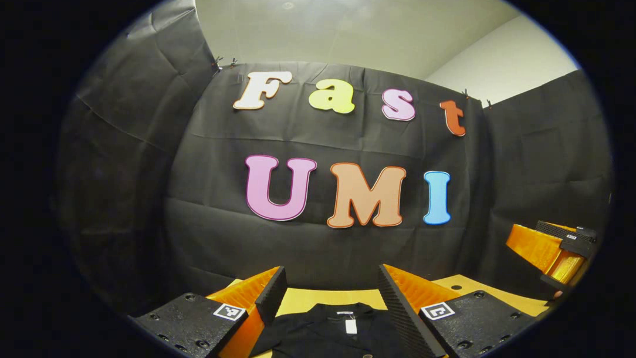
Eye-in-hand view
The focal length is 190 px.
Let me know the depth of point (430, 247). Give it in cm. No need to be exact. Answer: Depth: 70 cm.
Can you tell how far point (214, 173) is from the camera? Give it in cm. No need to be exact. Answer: It's roughly 79 cm from the lens.
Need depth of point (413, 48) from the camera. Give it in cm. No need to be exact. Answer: Approximately 151 cm.
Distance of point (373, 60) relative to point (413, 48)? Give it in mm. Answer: It comes to 607 mm.
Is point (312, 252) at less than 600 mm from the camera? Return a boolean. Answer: false
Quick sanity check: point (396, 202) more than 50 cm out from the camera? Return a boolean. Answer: true
